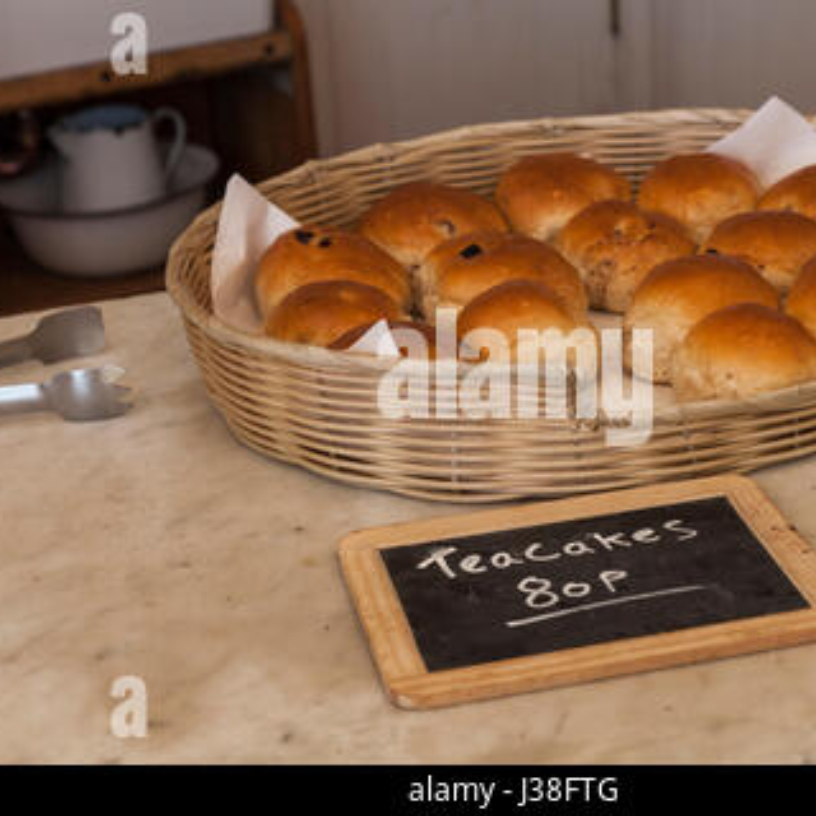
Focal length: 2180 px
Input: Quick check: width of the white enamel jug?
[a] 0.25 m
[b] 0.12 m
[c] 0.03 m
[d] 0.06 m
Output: b
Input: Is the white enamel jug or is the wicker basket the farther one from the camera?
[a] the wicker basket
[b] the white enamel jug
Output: b
